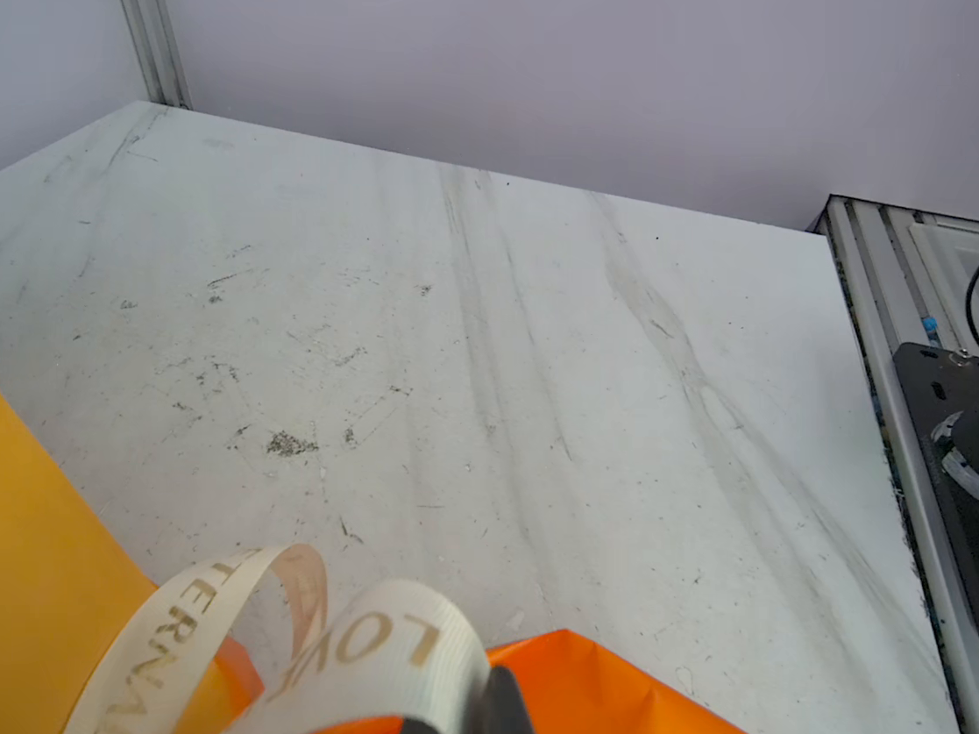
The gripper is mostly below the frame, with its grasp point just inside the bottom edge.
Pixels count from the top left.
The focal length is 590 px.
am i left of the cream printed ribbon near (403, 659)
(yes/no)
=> no
